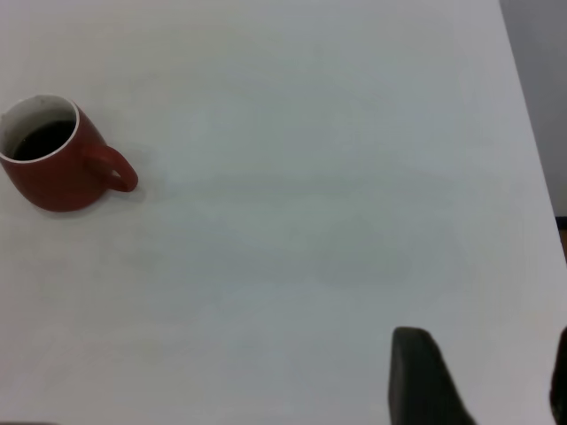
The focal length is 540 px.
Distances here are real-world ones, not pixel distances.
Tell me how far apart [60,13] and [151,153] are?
269mm

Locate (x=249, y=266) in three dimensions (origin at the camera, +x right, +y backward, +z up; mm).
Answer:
(-28, -517, -47)

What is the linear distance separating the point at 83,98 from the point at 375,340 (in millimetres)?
425

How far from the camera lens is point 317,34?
674 mm

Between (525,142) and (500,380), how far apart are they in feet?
0.860

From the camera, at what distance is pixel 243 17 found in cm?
69.3

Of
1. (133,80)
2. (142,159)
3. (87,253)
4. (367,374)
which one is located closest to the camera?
(367,374)

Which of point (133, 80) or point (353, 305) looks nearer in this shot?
point (353, 305)

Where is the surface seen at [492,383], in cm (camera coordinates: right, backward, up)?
(17.9, -45.6, -14.0)

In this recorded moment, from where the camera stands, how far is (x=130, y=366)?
47.2cm

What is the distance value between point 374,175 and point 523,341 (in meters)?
0.210

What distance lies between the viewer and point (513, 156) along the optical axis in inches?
22.59

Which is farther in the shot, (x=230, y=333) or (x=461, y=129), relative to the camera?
(x=461, y=129)

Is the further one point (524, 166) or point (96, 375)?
point (524, 166)

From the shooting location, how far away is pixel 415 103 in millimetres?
614

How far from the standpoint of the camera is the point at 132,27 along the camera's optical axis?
68.8 cm

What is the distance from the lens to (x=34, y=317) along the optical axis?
1.633 feet

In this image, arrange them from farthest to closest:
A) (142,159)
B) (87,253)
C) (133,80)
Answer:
(133,80) > (142,159) > (87,253)

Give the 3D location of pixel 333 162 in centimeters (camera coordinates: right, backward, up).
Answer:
(5.9, -57.5, 5.9)

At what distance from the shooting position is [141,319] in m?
0.493

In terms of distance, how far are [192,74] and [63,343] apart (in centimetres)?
33.7

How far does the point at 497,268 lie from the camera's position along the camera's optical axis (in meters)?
0.509

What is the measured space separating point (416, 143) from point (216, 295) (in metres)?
0.270
